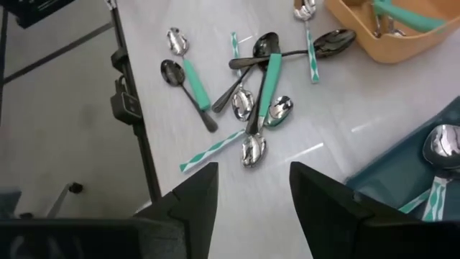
The gap from the gripper tips to the white-and-teal patterned handle located at <433, 212> is around 266 mm.
The left-right offset of the striped green-and-white handle located at <200, 157> with respect to the end effector is 60 mm to the left.
The along-axis distance from the fingertips to the striped green-and-white handle located at <200, 157> works out to 240 mm.
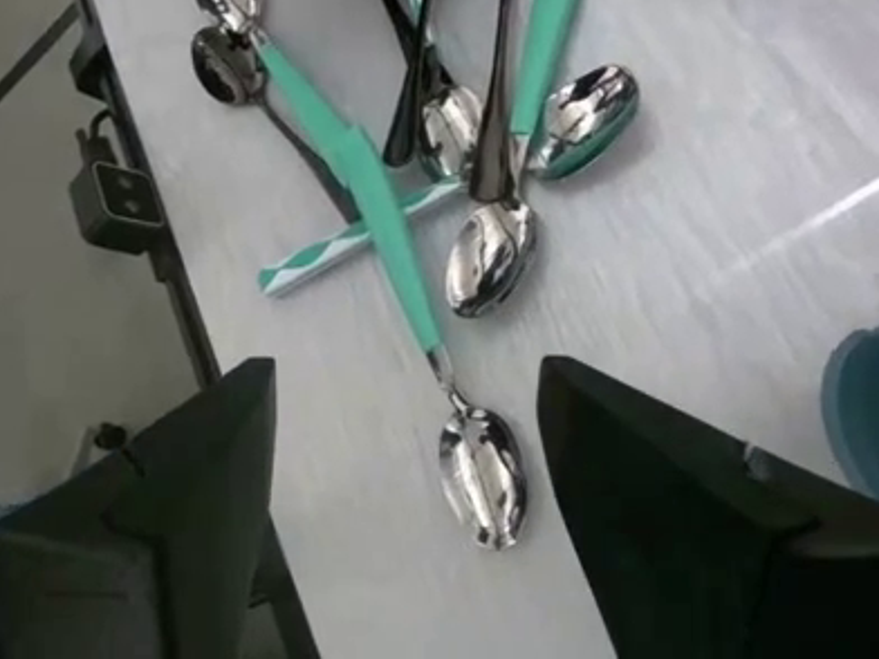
The gap from the gripper tips to the utensil located at <229, 68> is around 344 mm.
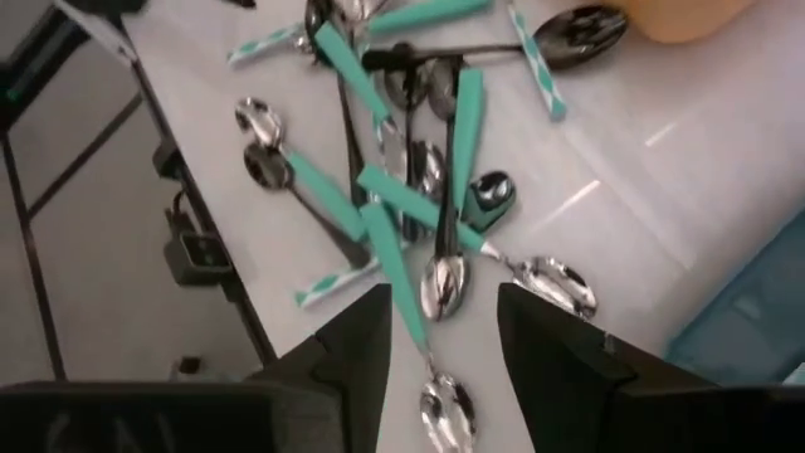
The gap from the gripper tips to the striped handle located at <557, 108> is around 235 mm.
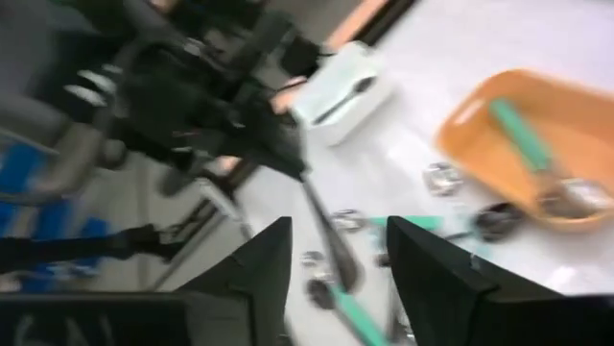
The gap from the gripper tips to the utensil located at <572, 197> is around 387 mm.
